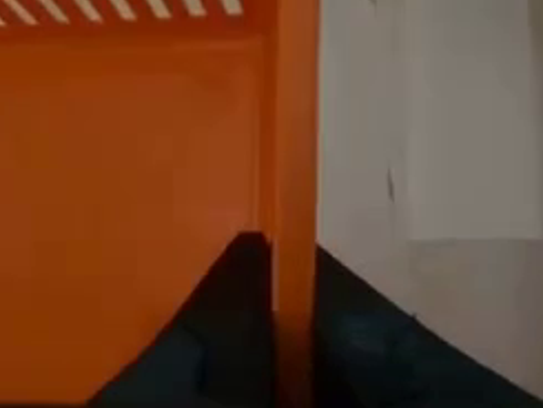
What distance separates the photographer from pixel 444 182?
238mm

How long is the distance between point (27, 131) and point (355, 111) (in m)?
0.121

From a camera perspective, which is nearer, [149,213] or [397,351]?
[397,351]

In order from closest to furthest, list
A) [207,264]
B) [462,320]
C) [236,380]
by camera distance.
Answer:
[236,380], [207,264], [462,320]

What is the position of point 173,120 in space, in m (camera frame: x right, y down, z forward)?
(-0.023, -0.020, 0.167)

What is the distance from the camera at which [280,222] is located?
0.278 feet

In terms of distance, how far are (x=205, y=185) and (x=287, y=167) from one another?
80 mm

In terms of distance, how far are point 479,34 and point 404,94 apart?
3.3 centimetres

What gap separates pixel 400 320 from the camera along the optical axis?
79 mm

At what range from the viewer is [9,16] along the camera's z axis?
16.1 centimetres

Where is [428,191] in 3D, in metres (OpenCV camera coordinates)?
(0.051, -0.004, 0.239)

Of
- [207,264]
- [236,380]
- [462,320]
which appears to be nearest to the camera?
[236,380]

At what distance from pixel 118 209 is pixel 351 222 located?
0.323 feet

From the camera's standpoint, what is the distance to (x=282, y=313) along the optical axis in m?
0.083

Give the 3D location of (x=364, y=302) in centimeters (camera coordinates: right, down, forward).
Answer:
(1.0, 1.1, 8.3)

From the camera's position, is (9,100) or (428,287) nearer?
(9,100)

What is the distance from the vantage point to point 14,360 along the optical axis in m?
0.167

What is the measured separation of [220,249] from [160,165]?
24mm

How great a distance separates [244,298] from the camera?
3.25 inches

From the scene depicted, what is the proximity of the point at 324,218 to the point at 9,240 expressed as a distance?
111mm

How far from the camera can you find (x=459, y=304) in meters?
0.227

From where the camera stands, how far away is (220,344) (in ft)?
0.233
